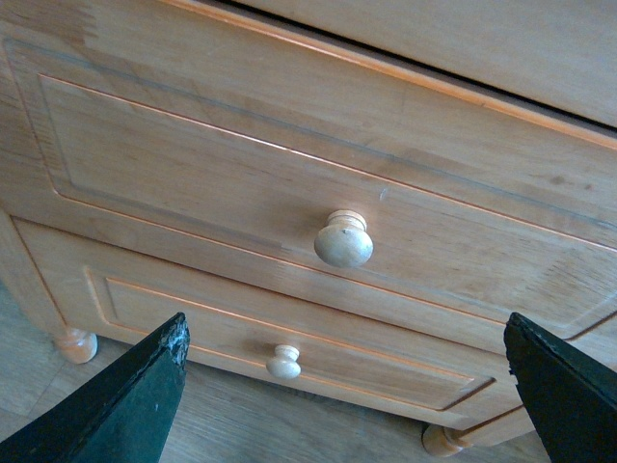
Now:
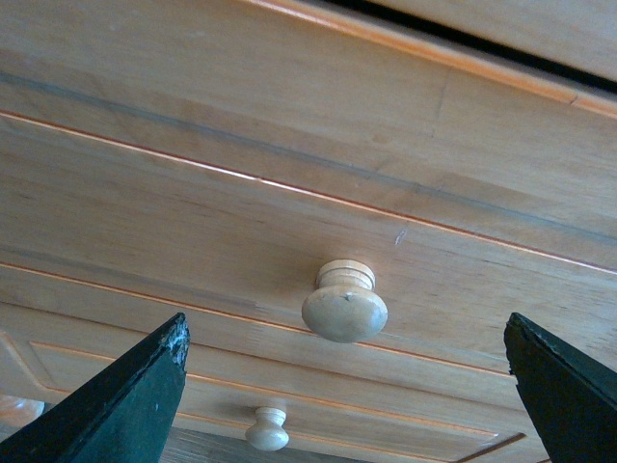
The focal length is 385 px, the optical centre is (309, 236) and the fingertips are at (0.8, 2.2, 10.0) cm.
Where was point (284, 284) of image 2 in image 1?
[303, 228]
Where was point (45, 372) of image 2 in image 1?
[111, 307]
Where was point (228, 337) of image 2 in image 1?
[258, 274]
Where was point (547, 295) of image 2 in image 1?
[489, 242]
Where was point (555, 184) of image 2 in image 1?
[482, 158]
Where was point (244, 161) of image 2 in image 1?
[280, 137]
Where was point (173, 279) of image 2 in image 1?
[223, 223]
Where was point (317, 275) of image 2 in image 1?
[326, 221]
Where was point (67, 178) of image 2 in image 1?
[162, 146]
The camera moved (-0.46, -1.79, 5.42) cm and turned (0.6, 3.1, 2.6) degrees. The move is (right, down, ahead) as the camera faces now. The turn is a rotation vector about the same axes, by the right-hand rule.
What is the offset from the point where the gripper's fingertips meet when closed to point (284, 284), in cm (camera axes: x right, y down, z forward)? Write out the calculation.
Same point in image 1: (303, 228)
Lens distortion: small
With the camera's turn undone = (303, 228) rotated by (-0.6, -3.1, -2.6) degrees = (282, 233)
Parallax in y = 233 - 284 = -51 px
Pixels from centre = 233 - 236 = -3 px
Depth = (focal length · move down - pixels from centre · move ahead) / parallax = (385 · (-1.79) - (-3) · 5.42) / (-51) = (-689.15 - (-16.26)) / (-51) = -672.89 / (-51) = 13.2 cm
Right of the camera = (x - centre x) · depth / focal length = (284 - 309) · 13.2 / 385 = -0.9 cm
Down from the camera = (y - centre y) · depth / focal length = (284 - 236) · 13.2 / 385 = 1.6 cm
From the fingertips = (right, down, depth) - fingertips = (-0.9, 1.6, 13.2) - (0.8, 2.2, 10.0) = (-1.7, -0.6, 3.2) cm
Between the fingers? no
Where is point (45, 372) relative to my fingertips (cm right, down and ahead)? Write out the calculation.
Same point in image 1: (111, 307)
Lens distortion: small
With the camera's turn undone = (111, 307) rotated by (-0.6, -3.1, -2.6) degrees = (87, 323)
Parallax in y = 323 - 372 = -49 px
Pixels from centre = 323 - 236 = 87 px
Depth = (focal length · move down - pixels from centre · move ahead) / parallax = (385 · (-1.79) - 87 · 5.42) / (-49) = (-689.15 - 471.54) / (-49) = -1160.69 / (-49) = 23.7 cm
Right of the camera ≈ -16.4 cm
Down from the camera ≈ 8.5 cm
From the fingertips = (right, down, depth) - fingertips = (-16.4, 8.5, 23.7) - (0.8, 2.2, 10.0) = (-17.2, 6.3, 13.7) cm
Between the fingers? no
